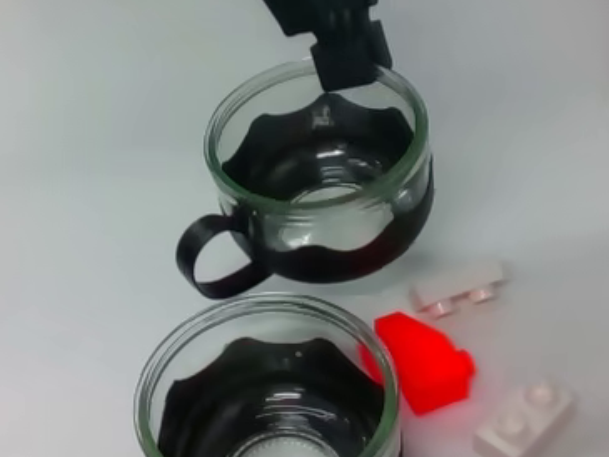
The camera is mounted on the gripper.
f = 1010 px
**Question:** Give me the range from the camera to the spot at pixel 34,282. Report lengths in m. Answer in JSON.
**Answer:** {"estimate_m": 0.400}

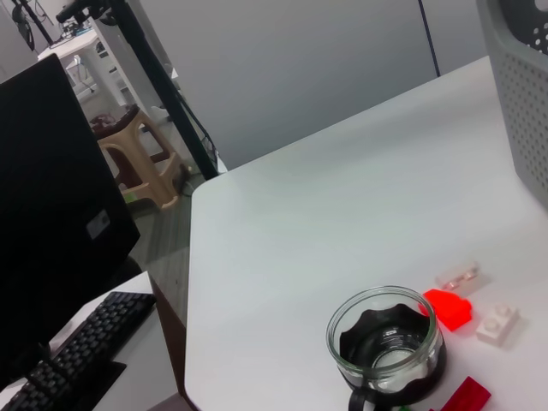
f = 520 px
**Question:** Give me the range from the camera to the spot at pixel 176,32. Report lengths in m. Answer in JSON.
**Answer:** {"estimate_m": 0.774}

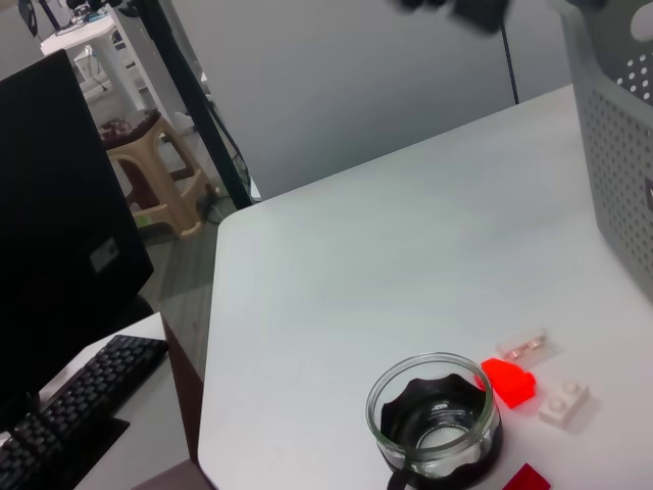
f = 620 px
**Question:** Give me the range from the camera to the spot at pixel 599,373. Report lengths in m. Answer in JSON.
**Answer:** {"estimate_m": 0.395}

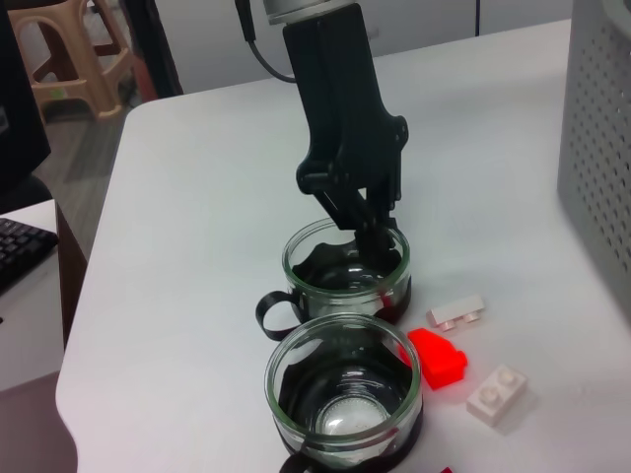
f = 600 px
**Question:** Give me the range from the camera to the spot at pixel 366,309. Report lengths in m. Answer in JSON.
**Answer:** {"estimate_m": 0.351}

